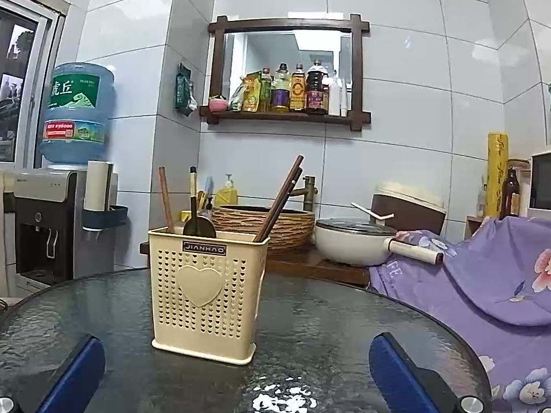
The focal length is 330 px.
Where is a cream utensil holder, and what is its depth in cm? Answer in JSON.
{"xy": [208, 282], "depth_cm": 38.6}
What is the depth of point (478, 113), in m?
1.14
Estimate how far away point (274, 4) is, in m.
1.35
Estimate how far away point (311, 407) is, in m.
0.31
